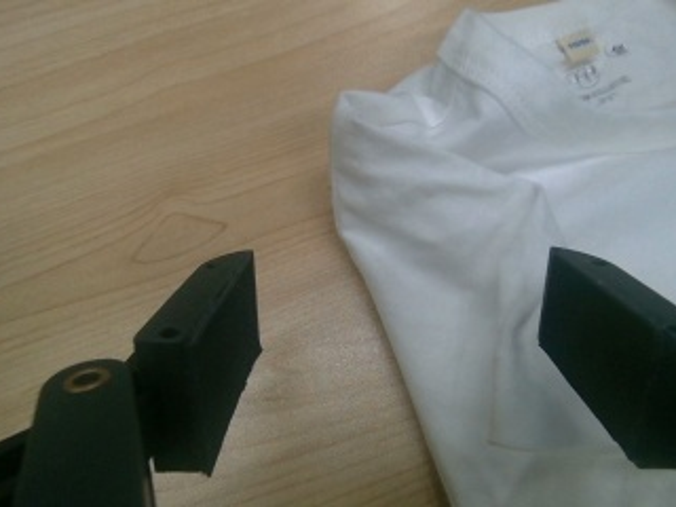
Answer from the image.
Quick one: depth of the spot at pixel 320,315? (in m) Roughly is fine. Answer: 0.14 m
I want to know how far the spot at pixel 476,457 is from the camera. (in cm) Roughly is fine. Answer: 13 cm
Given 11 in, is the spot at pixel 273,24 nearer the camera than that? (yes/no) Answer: yes
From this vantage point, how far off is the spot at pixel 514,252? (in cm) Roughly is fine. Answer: 14 cm
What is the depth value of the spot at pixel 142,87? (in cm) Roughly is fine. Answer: 17 cm
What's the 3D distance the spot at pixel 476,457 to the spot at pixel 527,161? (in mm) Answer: 100 mm
